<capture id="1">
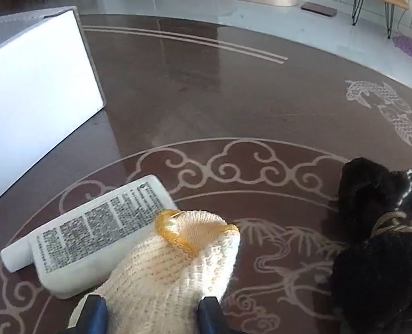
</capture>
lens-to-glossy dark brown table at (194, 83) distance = 29.3 centimetres.
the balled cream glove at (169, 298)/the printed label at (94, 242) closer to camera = The balled cream glove.
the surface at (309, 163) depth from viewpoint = 21.2 centimetres.
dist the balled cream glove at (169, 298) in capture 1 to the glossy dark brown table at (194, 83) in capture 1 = 22.8 centimetres.
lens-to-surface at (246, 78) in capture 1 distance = 29.7 centimetres.
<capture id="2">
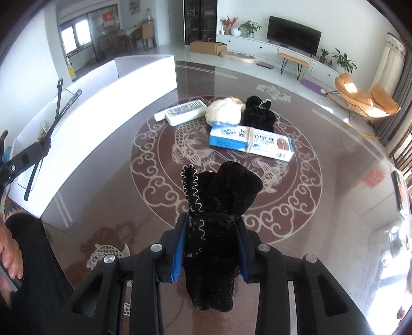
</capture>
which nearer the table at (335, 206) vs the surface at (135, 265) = The surface at (135, 265).
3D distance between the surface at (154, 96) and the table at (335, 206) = 46.1 centimetres.
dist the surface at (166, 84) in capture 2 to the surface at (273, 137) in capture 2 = 30.4 centimetres.
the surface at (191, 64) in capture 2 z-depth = 52.9 centimetres.
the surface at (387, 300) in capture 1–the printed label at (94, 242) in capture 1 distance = 14.7 centimetres.
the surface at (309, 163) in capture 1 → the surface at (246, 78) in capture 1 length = 12.3 centimetres.
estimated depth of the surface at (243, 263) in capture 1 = 16.0 centimetres.
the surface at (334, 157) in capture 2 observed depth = 26.7 centimetres.
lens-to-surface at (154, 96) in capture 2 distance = 35.1 centimetres.
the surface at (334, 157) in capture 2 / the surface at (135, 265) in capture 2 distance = 38.1 centimetres.
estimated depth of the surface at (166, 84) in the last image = 35.7 centimetres.
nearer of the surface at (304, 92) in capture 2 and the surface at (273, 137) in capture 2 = The surface at (273, 137) in capture 2.
